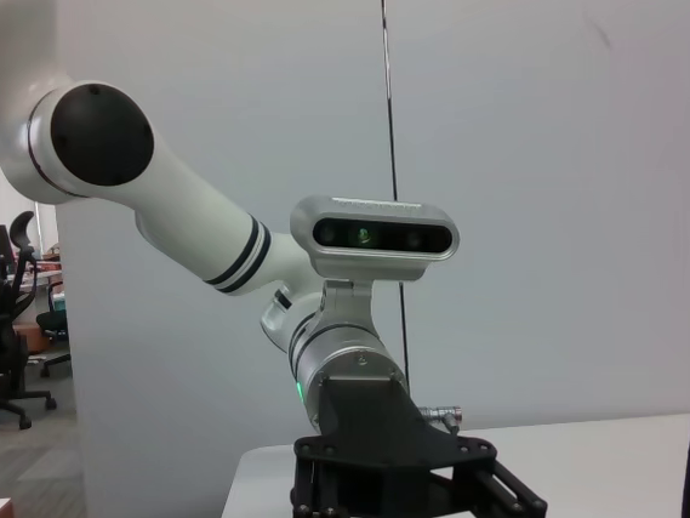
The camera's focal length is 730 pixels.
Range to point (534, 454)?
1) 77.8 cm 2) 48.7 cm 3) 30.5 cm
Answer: 1)
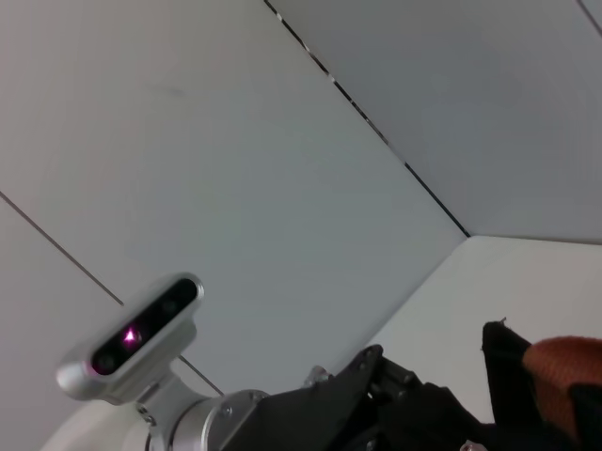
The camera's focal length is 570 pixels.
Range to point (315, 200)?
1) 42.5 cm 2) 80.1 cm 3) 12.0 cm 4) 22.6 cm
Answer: 2)
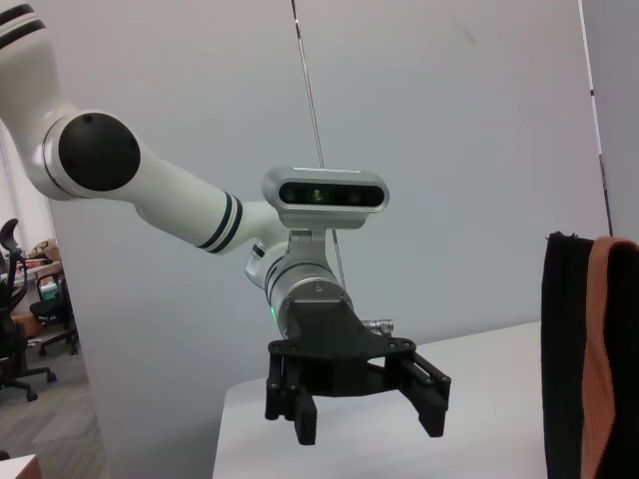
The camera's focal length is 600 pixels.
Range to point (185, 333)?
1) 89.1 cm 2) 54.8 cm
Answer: 1)
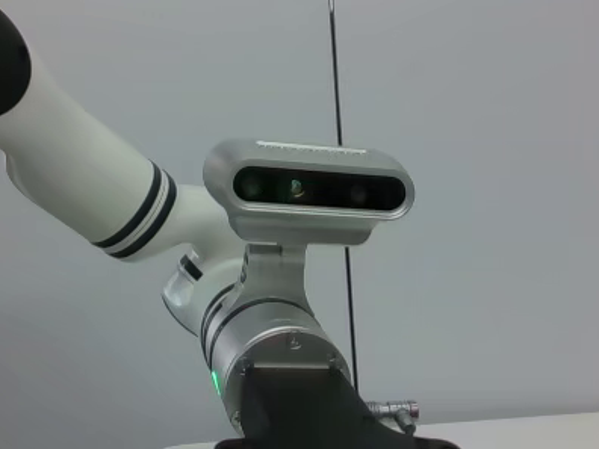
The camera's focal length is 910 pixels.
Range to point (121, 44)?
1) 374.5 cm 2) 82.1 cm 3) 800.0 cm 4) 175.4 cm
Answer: 2)
